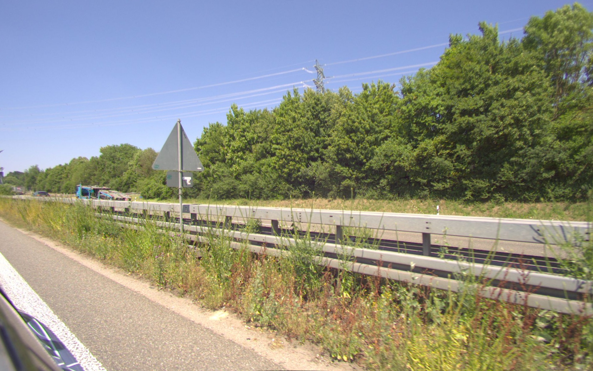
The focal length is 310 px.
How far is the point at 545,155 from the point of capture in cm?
1971

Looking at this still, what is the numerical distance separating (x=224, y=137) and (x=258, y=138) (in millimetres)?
9576

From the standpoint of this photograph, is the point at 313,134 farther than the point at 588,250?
Yes

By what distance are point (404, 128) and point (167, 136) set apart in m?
27.3

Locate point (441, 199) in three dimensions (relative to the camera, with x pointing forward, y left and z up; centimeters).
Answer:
(2490, -1209, -117)

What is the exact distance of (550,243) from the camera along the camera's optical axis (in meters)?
2.78

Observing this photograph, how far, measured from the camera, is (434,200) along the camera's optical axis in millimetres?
25117

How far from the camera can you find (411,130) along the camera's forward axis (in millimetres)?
27391

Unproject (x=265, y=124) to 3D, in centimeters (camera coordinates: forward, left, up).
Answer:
(4141, 357, 787)

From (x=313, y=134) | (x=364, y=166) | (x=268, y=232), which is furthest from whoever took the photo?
(x=313, y=134)

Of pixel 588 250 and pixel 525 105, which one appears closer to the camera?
pixel 588 250

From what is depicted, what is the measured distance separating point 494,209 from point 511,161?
3366mm

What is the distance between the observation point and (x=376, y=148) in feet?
92.3

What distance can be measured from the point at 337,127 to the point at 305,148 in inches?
185

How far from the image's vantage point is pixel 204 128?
175 ft

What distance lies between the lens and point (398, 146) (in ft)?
89.7

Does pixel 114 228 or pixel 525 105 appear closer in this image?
pixel 114 228

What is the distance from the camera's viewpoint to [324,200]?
32251 mm

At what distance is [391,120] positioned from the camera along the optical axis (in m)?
29.8

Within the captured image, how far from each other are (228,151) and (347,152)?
18689mm

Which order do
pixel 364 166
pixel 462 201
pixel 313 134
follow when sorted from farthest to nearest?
pixel 313 134
pixel 364 166
pixel 462 201

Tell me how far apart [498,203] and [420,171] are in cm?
589

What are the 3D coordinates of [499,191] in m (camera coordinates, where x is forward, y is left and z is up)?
(22.52, -15.16, -0.48)
